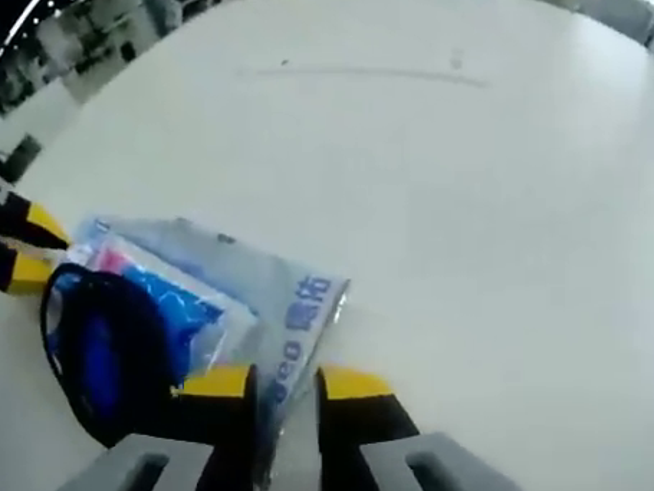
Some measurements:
Which is closer: the pack at (276,290), point (371,6)? The pack at (276,290)
What is the distance between the camera and point (227,82)? Measure in cm. Roughly 32.2 centimetres
distance from camera to point (233,95)? Measure in cm. Roughly 29.8 centimetres
Point (98,27) vs point (479,124), which is nearer the lens? Point (479,124)
How far away from the viewer does point (483,241) sit? Measure in cm. Roughly 15.9 centimetres
What's the camera's distance to point (450,81)? Measure in cm. Roughly 25.0 centimetres
I'd like to know the distance between point (98,27) and point (371,6). Measure in cm. Roughly 532.3 centimetres
